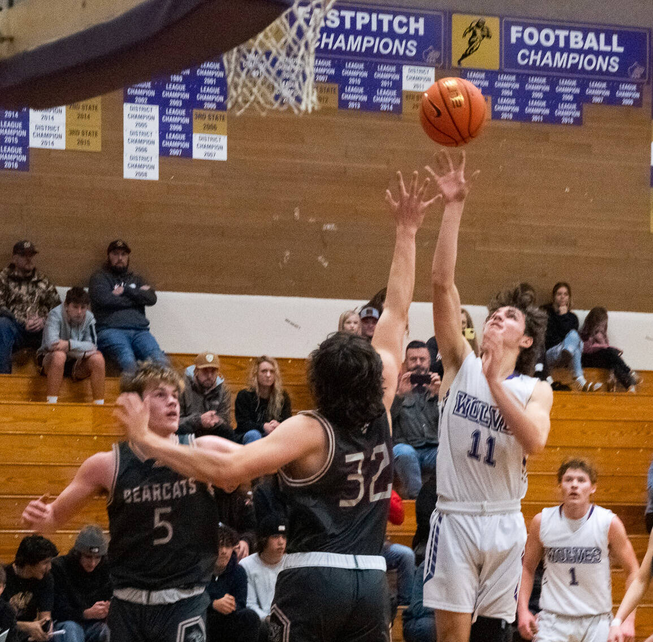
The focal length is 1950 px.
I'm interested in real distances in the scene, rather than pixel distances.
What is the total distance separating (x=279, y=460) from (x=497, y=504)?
293 centimetres

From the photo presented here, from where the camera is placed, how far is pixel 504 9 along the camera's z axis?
24.3 meters

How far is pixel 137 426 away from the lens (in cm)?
644

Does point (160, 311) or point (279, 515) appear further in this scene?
point (160, 311)

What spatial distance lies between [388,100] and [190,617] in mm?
16401

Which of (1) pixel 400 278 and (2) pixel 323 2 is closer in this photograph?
(1) pixel 400 278

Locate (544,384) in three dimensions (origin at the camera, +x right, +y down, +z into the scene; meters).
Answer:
(1.09, 0.32, 9.77)

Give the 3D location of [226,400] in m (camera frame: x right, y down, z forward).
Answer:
(-0.91, 0.72, 17.77)

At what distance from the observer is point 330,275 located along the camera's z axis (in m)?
23.4

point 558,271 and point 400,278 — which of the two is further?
point 558,271

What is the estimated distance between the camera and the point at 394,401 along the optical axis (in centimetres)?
1595

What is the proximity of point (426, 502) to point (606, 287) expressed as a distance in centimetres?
1315

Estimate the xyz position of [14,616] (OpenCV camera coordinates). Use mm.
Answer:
(-1807, 1712, 11289)

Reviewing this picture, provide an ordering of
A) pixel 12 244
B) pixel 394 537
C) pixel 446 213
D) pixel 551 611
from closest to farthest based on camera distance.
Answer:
pixel 446 213
pixel 551 611
pixel 394 537
pixel 12 244

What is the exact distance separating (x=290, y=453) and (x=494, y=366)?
2.42 metres

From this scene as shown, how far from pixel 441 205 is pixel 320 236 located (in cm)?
175

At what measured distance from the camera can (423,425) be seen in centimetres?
1543

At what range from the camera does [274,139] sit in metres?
23.3

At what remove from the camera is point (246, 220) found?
75.8ft

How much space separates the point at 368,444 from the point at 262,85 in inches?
648

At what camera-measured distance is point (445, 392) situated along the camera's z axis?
32.3 feet

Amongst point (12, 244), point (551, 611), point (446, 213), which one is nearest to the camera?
point (446, 213)

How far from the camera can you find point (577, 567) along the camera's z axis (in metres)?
11.9
